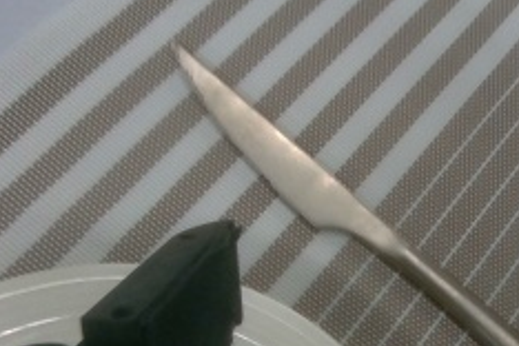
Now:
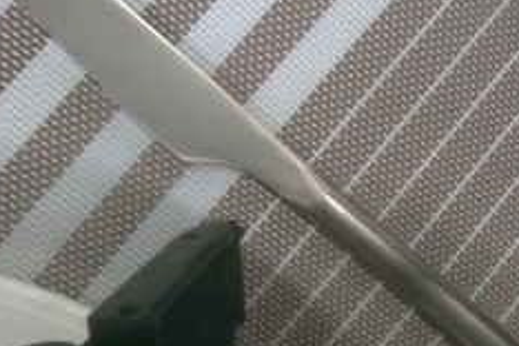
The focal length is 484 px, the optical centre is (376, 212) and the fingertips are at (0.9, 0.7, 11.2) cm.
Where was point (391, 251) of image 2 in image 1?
[450, 288]
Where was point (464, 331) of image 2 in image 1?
out of view
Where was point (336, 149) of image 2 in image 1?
[410, 222]
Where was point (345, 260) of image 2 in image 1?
[418, 296]
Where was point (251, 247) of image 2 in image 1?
[356, 287]
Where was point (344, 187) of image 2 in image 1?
[416, 246]
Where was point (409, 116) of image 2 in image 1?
[456, 200]
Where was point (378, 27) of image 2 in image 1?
[433, 147]
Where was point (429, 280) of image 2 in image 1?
[477, 308]
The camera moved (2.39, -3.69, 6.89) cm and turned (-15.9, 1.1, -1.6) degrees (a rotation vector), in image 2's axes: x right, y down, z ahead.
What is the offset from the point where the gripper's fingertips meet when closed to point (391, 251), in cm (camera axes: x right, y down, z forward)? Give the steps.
Match in image 1: (450, 288)
Lens distortion: small
With the camera's turn undone = (450, 288) rotated by (15.9, -1.1, 1.6) degrees = (440, 155)
Shift in y = 155 - 251 = -96 px
Pixels from centre = 155 - 212 = -57 px
Depth = (focal length * move down - pixels from centre * move ahead) / shift = (484 * (-3.69) - (-57) * 6.89) / (-96) = (-1785.96 - (-392.73)) / (-96) = -1393.23 / (-96) = 14.5 cm
Right of the camera = (x - centre x) * depth / focal length = (391 - 376) * 14.5 / 484 = 0.4 cm
Down from the camera = (y - centre y) * depth / focal length = (251 - 212) * 14.5 / 484 = 1.2 cm
Offset = (right, down, depth) - fingertips = (0.4, 1.2, 14.5) - (0.9, 0.7, 11.2) = (-0.5, 0.5, 3.3) cm
Would closing now pinch that exact spot? no
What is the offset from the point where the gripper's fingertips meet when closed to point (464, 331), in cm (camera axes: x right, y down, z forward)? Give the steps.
Match in image 1: out of view, so can't triangulate
Estimated depth: about 14.8 cm
Right of the camera = (x - centre x) * depth / focal length = (464 - 376) * 14.8 / 484 = 2.7 cm
Down from the camera = (y - centre y) * depth / focal length = (331 - 212) * 14.8 / 484 = 3.6 cm
Offset = (right, down, depth) - fingertips = (2.7, 3.6, 14.8) - (0.9, 0.7, 11.2) = (1.8, 2.9, 3.6) cm
Would closing now pinch that exact spot? no
